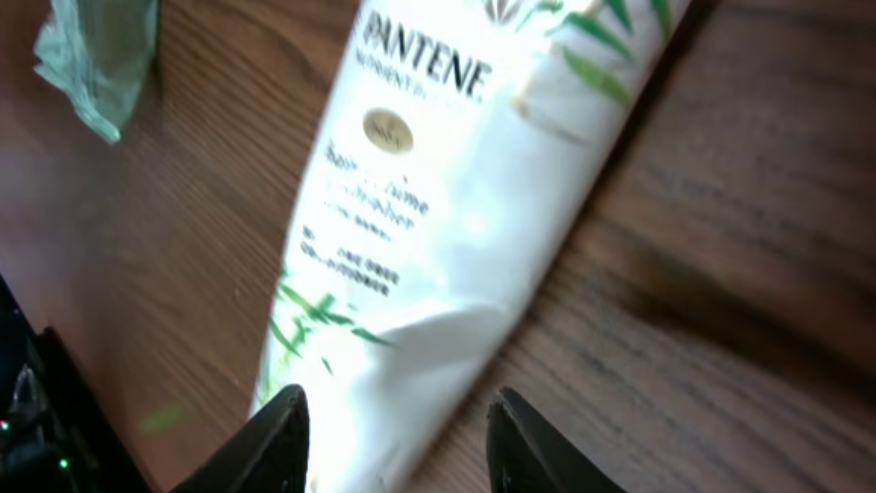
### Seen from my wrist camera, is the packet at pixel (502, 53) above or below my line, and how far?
6.4 centimeters up

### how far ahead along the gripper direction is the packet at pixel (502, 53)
About 2.2 centimeters

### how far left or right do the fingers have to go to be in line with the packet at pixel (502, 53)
1.9 centimeters to the right

